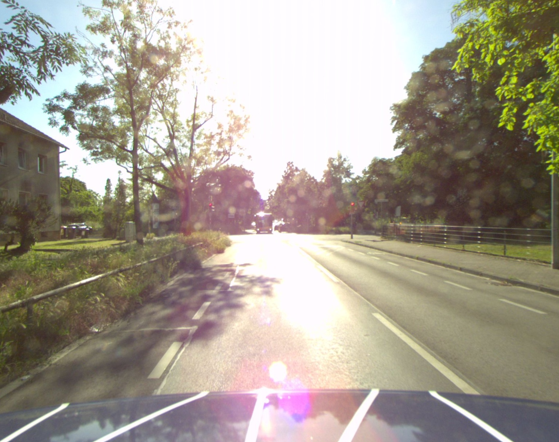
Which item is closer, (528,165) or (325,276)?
(325,276)

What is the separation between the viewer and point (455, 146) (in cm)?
2569

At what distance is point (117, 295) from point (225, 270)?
5713 mm

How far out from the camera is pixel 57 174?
2386cm

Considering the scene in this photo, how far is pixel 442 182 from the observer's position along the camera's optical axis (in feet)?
77.0

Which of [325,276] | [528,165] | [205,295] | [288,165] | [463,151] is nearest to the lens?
[205,295]

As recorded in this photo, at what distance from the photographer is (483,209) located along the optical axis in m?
17.8

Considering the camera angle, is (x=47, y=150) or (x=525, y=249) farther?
(x=47, y=150)

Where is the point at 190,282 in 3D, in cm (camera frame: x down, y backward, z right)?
(178, -941, -260)

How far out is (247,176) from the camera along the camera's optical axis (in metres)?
63.3

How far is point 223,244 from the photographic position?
2035 centimetres

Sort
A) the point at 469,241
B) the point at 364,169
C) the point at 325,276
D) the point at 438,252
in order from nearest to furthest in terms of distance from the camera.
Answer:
the point at 325,276, the point at 438,252, the point at 469,241, the point at 364,169

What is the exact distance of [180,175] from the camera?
21.5 metres

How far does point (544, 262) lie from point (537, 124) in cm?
555

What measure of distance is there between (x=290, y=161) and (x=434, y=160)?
177 ft

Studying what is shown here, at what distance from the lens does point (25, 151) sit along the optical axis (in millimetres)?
20536

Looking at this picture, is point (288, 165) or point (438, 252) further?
point (288, 165)

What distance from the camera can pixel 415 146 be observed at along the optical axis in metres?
28.3

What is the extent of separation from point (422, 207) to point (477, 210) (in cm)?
543

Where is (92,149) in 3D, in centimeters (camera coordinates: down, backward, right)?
(-384, -1734, -1013)

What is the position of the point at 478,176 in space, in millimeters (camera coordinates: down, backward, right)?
(-2665, -20671, 12006)

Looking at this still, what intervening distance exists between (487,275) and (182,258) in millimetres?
9818

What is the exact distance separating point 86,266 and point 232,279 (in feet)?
12.9
